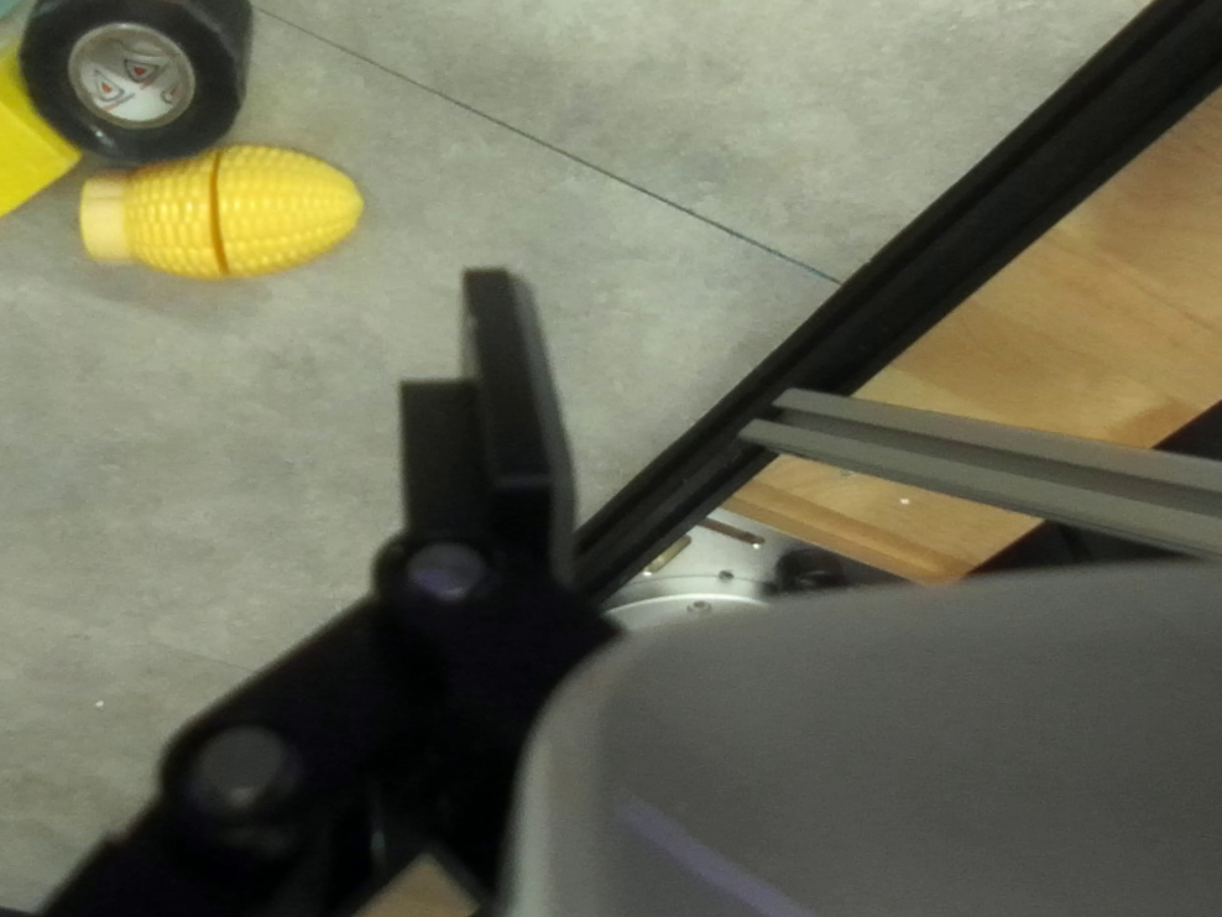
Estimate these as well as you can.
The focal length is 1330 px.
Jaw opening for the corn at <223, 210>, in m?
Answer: My estimate is 0.036 m.
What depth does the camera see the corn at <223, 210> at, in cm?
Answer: I'd say 36.2 cm.
